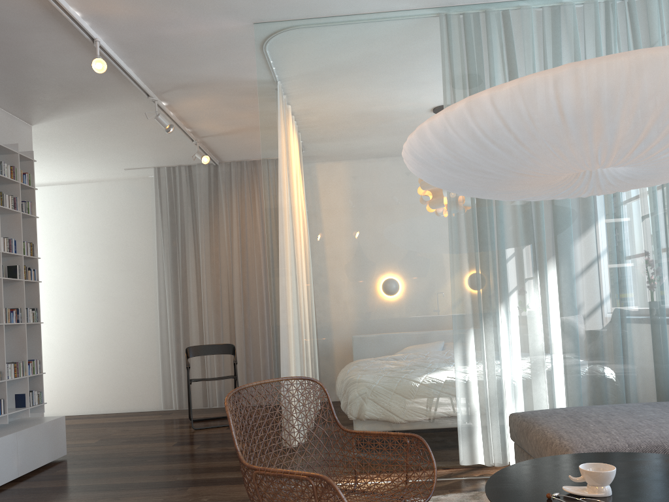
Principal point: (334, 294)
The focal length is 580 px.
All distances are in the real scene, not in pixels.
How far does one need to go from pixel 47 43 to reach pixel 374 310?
2621mm

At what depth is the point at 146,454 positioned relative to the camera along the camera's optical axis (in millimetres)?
4500

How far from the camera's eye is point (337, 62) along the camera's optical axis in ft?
11.4

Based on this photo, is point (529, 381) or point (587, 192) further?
point (529, 381)

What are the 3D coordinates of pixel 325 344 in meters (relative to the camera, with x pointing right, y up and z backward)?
(-0.06, -0.29, -3.42)

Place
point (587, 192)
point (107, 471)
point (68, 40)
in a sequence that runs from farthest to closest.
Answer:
point (107, 471)
point (68, 40)
point (587, 192)

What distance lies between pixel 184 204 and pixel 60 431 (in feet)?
9.60

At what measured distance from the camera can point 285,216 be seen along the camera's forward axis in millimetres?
3454

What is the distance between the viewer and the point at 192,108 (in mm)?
4838

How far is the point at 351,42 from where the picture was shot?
347cm

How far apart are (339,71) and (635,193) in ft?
6.16

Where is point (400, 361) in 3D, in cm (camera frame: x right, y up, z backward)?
(39, -39, -339)

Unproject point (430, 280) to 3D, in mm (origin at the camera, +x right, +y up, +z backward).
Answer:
(567, 81, -3397)

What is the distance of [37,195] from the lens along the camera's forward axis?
695 cm

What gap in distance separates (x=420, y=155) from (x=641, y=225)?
1894mm

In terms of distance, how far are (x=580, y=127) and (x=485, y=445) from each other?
214 cm

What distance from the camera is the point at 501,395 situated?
3.35 m

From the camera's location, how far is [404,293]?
3.40 metres

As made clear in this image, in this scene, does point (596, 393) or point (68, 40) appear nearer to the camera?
point (596, 393)

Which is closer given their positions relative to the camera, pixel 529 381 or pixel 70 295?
pixel 529 381

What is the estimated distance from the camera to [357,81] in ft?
11.3

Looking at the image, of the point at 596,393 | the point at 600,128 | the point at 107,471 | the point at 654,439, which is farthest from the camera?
the point at 107,471

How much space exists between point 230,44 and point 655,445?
3294 mm
